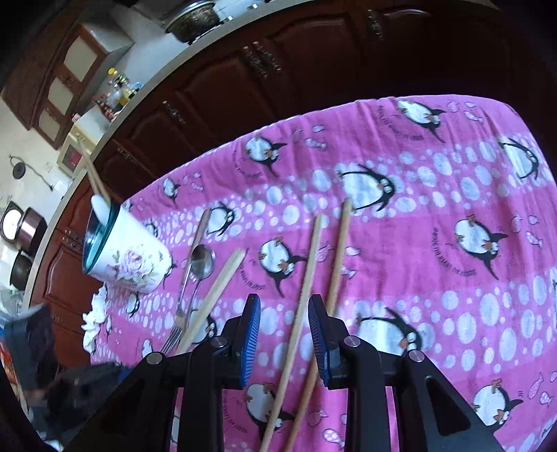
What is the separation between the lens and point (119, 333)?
0.288m

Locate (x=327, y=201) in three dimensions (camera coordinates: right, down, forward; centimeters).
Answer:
(4.8, -4.7, 21.3)

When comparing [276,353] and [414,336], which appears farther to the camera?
[276,353]

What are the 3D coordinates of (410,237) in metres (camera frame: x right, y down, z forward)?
(0.110, -0.008, 0.158)

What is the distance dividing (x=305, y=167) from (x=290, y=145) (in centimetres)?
3.4

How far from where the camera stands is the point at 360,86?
58.7 centimetres

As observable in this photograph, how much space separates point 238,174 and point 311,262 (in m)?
0.156

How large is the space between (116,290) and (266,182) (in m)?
0.393

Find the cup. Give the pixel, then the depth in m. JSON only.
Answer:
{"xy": [128, 257], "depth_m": 0.238}

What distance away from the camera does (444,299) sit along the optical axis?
0.121m

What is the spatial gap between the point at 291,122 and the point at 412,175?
0.493ft

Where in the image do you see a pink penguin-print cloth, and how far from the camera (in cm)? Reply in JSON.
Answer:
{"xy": [452, 208], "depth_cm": 14.5}

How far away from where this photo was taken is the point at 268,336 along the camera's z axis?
0.177 metres

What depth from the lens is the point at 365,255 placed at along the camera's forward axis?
17.3cm

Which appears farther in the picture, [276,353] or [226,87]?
[226,87]

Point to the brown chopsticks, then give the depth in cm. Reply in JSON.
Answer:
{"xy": [309, 278], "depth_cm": 18.5}

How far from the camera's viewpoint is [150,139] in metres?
0.792

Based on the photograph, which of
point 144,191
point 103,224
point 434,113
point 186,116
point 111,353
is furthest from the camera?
point 186,116

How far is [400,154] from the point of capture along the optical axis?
0.176m

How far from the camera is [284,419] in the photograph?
0.131 m
